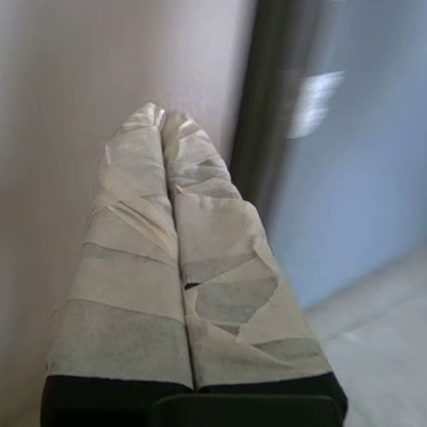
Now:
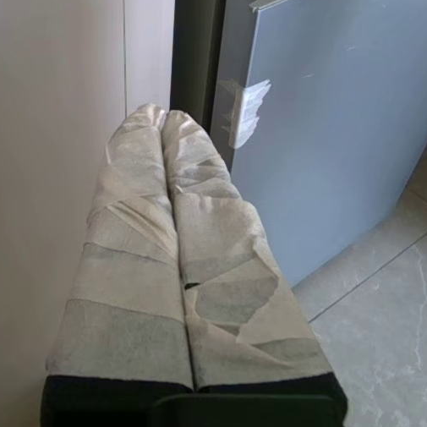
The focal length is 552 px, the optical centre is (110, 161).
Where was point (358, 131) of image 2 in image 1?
[421, 137]
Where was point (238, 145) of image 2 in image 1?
[301, 135]
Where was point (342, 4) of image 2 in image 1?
[416, 3]
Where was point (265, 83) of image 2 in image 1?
[337, 74]
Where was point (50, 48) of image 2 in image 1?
[124, 26]
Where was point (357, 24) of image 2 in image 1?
out of view
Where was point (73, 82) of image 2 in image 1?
[142, 61]
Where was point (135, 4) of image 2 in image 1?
out of view
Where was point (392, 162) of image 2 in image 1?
out of view
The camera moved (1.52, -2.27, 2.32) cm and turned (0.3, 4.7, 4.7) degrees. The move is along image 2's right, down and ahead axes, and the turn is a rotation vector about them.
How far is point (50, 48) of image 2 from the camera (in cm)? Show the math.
Match in image 1: (124, 26)
Lens distortion: small
Without the rotation = (124, 26) rotated by (-0.3, -4.7, -4.7) degrees = (68, 30)
Parallax in x = 68 - 50 = 18 px
Pixels from centre = 68 - 110 = -42 px
Depth = (focal length * move right - pixels from centre * move ahead) / parallax = (552 * 1.52 - (-42) * 2.32) / 18 = (839.04 - (-97.44)) / 18 = 936.48 / 18 = 52.0 cm
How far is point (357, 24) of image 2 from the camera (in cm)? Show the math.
Match in image 1: out of view, so can't triangulate
Depth: about 65.6 cm
